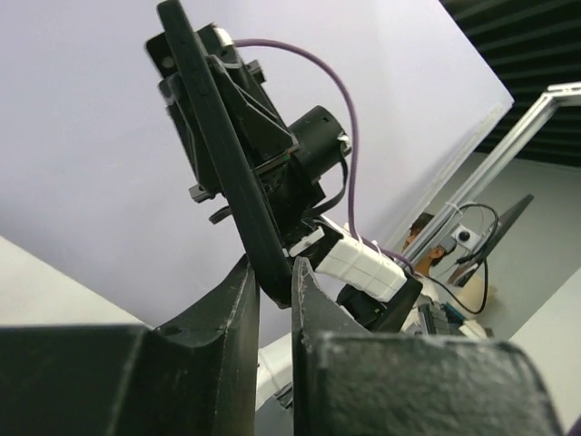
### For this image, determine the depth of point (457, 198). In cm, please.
77.4

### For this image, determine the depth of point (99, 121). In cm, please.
66.4

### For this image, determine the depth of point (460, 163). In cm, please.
87.9

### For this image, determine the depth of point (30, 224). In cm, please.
68.5

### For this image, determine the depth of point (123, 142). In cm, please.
68.2

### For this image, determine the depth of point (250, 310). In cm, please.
10.1

